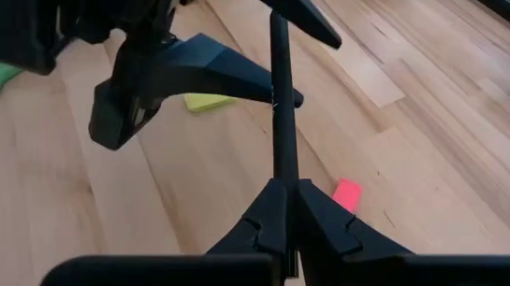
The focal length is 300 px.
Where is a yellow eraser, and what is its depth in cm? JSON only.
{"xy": [202, 103], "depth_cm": 29.2}
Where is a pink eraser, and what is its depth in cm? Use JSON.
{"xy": [347, 193], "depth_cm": 25.3}
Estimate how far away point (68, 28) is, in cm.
12.8
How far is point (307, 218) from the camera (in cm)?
8.5
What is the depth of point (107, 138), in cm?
16.4
